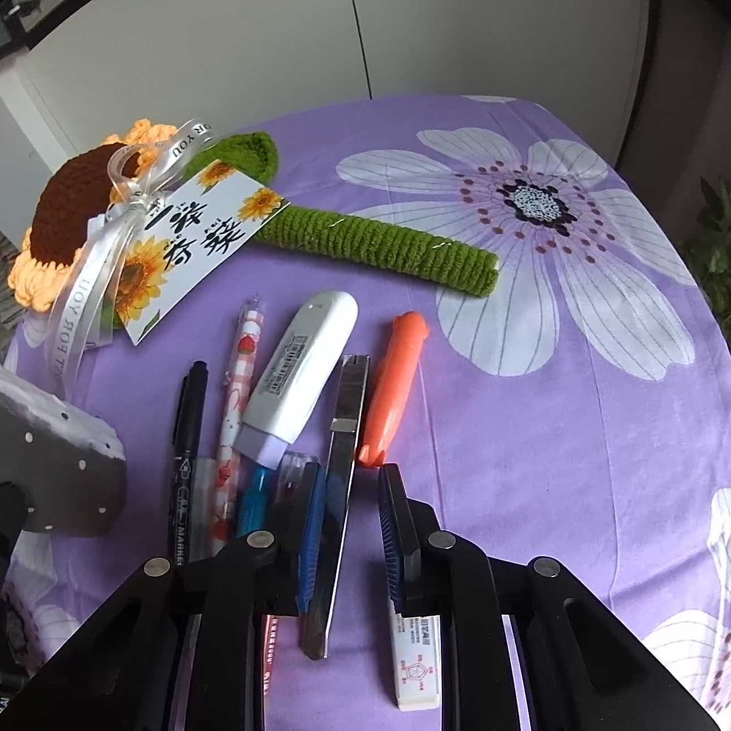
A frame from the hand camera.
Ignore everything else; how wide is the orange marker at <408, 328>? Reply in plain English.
1.3 centimeters, roughly.
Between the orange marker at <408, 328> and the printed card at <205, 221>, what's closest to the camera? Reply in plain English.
The orange marker is closest.
